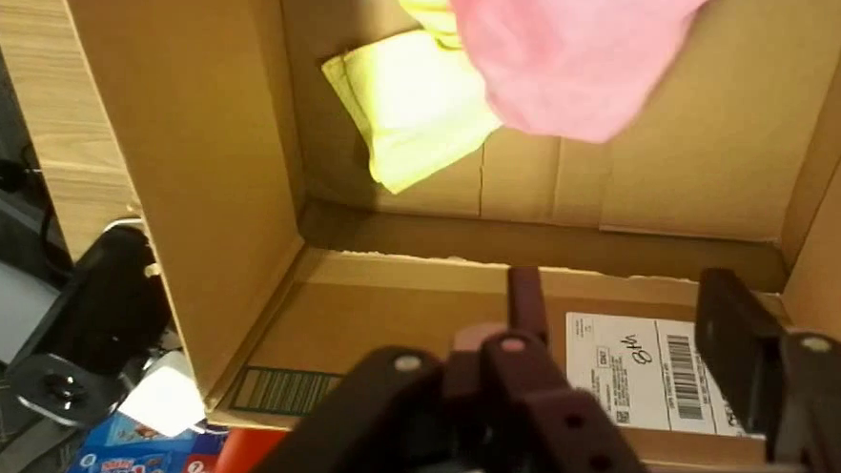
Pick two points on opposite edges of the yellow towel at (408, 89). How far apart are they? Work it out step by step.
Physical size ≈ 12.1 cm
Endpoints: (385, 39), (445, 166)
Size in pixels = √((445 − 385)² + (166 − 39)²) = 140 px
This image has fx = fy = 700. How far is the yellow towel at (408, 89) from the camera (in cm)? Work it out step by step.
Distance = focal length × physical size / size in pixels = 700 × 12.1 / 140 = 60.5 cm
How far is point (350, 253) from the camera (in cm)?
61.1
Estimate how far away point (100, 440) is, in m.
0.760
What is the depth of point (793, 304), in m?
0.585
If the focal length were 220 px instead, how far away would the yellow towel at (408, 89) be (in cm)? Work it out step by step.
Distance = focal length × physical size / size in pixels = 220 × 12.1 / 140 = 19.0 cm
